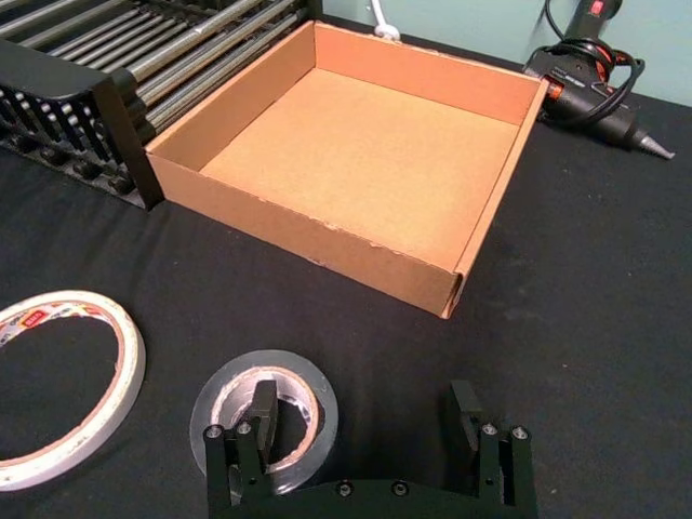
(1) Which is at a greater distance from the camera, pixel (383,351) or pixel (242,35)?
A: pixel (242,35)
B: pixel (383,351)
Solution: A
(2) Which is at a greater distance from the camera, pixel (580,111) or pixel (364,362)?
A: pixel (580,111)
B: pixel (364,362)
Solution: A
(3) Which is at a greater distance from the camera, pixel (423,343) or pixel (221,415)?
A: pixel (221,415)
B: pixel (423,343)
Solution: B
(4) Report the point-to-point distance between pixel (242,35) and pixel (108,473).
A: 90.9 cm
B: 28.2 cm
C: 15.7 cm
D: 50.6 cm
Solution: B
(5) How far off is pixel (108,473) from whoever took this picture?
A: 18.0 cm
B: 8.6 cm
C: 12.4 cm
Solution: A
